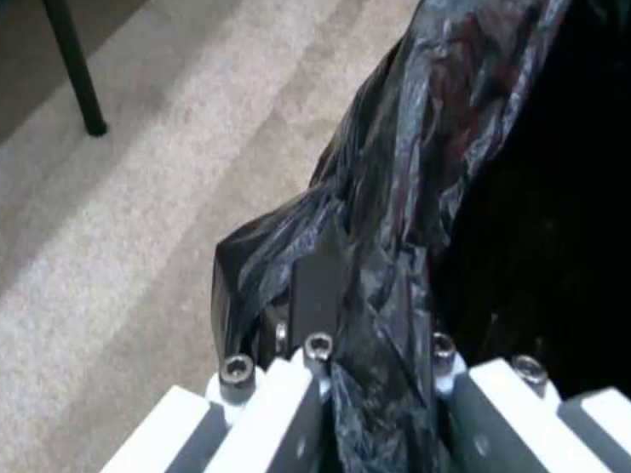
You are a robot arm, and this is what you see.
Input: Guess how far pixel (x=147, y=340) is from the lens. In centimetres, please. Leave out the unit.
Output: 45.5
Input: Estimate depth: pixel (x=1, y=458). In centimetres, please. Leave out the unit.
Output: 38.5
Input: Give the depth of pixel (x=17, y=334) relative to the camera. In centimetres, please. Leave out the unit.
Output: 44.4
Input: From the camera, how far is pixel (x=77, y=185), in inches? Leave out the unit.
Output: 21.6
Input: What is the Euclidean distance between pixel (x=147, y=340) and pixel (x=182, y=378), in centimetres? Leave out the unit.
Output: 5.3
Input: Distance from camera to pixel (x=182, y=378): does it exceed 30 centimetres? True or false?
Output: true
